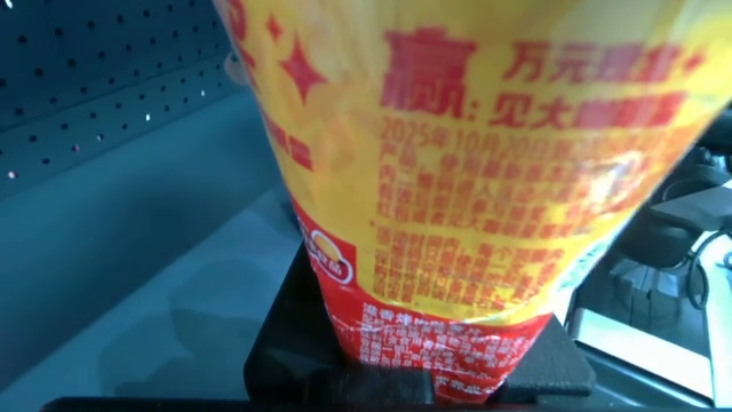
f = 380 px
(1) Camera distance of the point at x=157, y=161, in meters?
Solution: 0.389 meters.
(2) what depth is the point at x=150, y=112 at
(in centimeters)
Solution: 40.3 centimeters.
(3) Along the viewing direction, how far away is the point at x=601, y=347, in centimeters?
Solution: 44.1 centimeters.
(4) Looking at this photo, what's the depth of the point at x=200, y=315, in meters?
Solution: 0.291 meters.
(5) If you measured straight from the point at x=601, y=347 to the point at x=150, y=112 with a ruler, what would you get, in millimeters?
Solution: 581 millimeters.
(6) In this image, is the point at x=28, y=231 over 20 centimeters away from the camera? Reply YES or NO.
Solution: YES.
